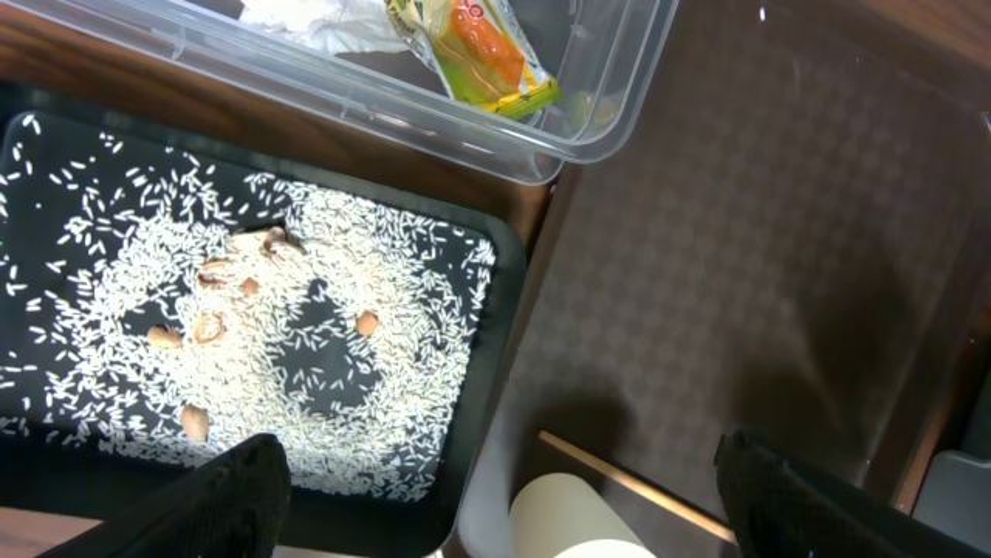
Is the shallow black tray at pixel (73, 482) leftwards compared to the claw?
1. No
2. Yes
2.
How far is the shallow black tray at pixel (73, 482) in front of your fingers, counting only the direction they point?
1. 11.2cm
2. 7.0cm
1.
